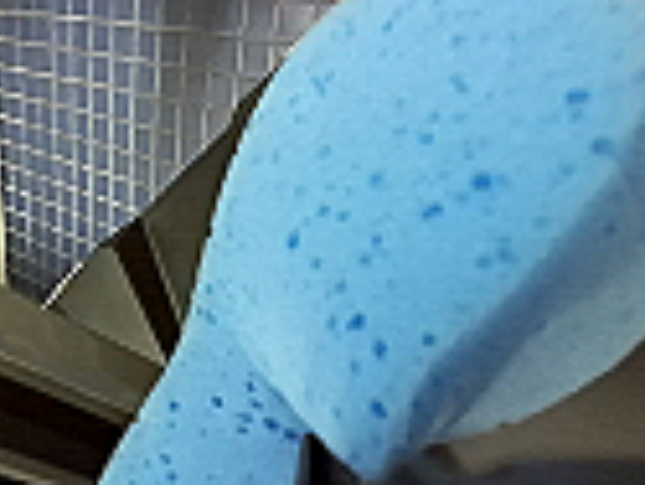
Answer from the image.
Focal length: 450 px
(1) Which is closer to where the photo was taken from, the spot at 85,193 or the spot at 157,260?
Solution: the spot at 157,260
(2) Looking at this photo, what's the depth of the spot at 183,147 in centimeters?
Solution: 71.4 cm
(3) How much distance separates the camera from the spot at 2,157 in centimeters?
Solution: 93.2 cm
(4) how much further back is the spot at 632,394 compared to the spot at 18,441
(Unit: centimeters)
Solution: 6.8 cm
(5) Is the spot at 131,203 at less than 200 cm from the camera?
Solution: yes
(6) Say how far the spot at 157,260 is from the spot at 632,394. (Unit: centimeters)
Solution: 41.7 cm
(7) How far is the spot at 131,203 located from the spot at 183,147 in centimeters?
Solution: 17.1 cm
